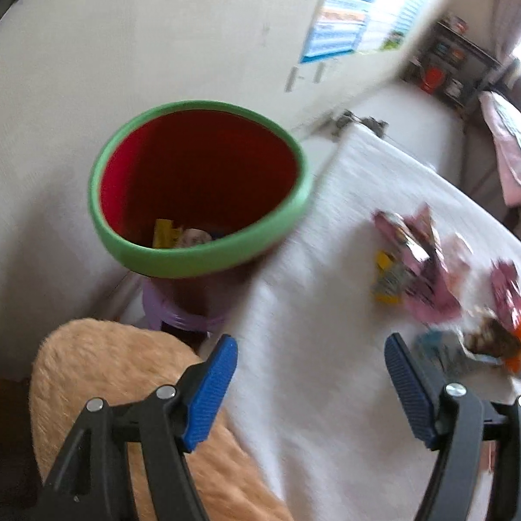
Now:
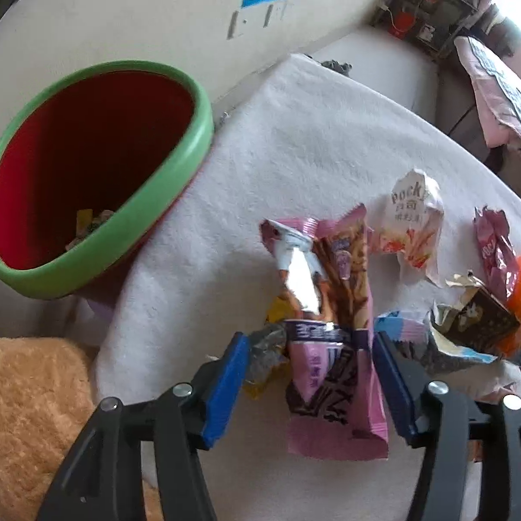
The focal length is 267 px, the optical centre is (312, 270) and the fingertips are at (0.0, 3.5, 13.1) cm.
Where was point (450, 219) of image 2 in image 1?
[472, 268]
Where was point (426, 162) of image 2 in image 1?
[456, 224]
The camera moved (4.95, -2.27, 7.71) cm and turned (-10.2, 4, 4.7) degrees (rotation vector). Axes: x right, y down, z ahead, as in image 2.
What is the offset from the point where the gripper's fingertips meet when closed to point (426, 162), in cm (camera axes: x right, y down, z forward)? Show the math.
Match in image 1: (456, 224)
Lens distortion: too large to triangulate
Depth ≈ 27.1 cm
Right of the camera ≈ 13.2 cm
Down from the camera ≈ -12.5 cm
From the fingertips = (right, down, depth) − fingertips = (13.2, -12.5, 27.1) − (0.0, 3.5, 13.1) = (13.2, -16.0, 14.0) cm
Would closing now pinch that exact spot? no
